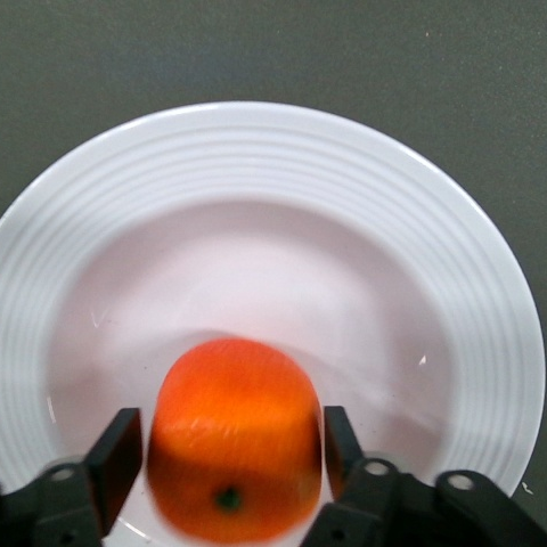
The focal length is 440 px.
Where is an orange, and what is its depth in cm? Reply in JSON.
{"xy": [236, 438], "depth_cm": 13.2}
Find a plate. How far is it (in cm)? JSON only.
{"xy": [236, 171], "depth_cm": 15.5}
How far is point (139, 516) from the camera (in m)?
0.196
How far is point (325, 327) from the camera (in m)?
0.186
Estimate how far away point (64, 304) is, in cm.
17.0
